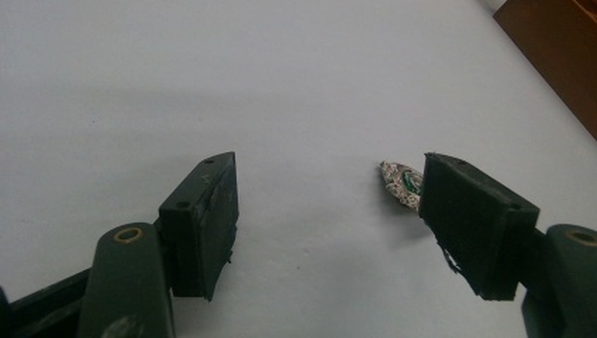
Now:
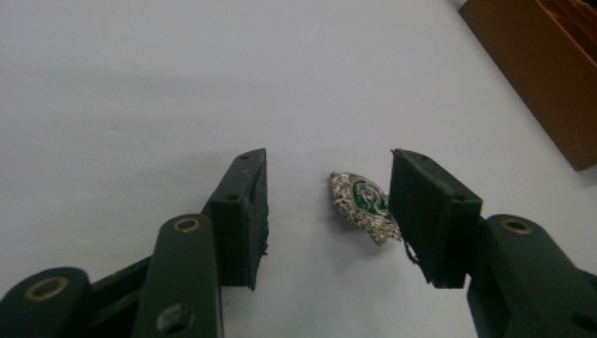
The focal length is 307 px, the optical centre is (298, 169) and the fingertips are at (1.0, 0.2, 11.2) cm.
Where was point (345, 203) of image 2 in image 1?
[397, 187]
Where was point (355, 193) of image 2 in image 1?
[405, 180]
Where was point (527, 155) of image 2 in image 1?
[569, 154]
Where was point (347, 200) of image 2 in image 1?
[398, 184]
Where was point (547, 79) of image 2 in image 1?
[589, 79]
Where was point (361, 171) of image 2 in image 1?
[406, 162]
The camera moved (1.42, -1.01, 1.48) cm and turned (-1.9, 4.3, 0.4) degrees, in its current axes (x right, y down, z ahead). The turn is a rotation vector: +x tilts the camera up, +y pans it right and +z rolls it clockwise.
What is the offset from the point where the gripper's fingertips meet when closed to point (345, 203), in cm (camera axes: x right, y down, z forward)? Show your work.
Same point in image 1: (397, 187)
Lens distortion: small
Without the rotation = (397, 187) rotated by (1.9, -4.3, -0.4) degrees = (372, 176)
Parallax in x = 372 − 345 = 27 px
Pixels from centre = 372 − 298 = 74 px
Depth = (focal length × move right − pixels from centre × move ahead) ÷ parallax = (307 × 1.42 − 74 × 1.48) ÷ 27 = (435.94 − 109.52) ÷ 27 = 326.42 ÷ 27 = 12.1 cm
Right of the camera = (x − centre x) × depth ÷ focal length = (345 − 298) × 12.1 ÷ 307 = 1.9 cm
Down from the camera = (y − centre y) × depth ÷ focal length = (203 − 169) × 12.1 ÷ 307 = 1.3 cm
Offset = (right, down, depth) − fingertips = (1.9, 1.3, 12.1) − (1.0, 0.2, 11.2) = (0.9, 1.1, 0.9) cm
Between the fingers? maybe
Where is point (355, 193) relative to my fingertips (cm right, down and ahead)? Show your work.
Same point in image 1: (405, 180)
Lens distortion: small
Without the rotation = (405, 180) rotated by (1.9, -4.3, -0.4) degrees = (380, 169)
Parallax in x = 380 − 355 = 25 px
Pixels from centre = 380 − 298 = 82 px
Depth = (focal length × move right − pixels from centre × move ahead) ÷ parallax = (307 × 1.42 − 82 × 1.48) ÷ 25 = (435.94 − 121.36) ÷ 25 = 314.58 ÷ 25 = 12.6 cm
Right of the camera = (x − centre x) × depth ÷ focal length = (355 − 298) × 12.6 ÷ 307 = 2.3 cm
Down from the camera = (y − centre y) × depth ÷ focal length = (193 − 169) × 12.6 ÷ 307 = 1.0 cm
Offset = (right, down, depth) − fingertips = (2.3, 1.0, 12.6) − (1.0, 0.2, 11.2) = (1.3, 0.8, 1.4) cm
Between the fingers? maybe
